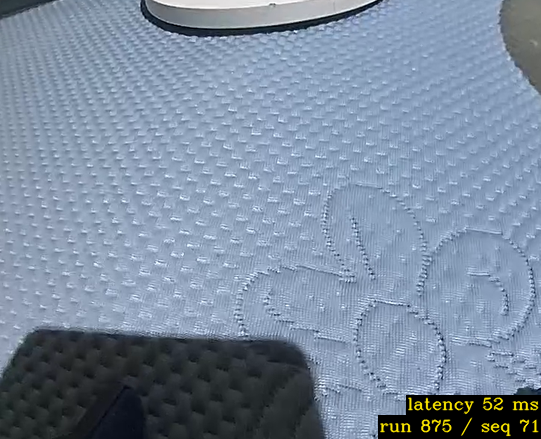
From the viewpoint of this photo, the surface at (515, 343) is 109 mm away.
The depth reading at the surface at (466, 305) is 118 mm.
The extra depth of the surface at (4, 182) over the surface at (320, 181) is 25 mm.
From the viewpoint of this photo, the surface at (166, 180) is 162 mm away.
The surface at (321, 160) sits 158 mm from the camera.
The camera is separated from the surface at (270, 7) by 204 mm.
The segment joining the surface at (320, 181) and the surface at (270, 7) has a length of 104 mm.
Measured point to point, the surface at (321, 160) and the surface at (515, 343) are 87 mm apart.
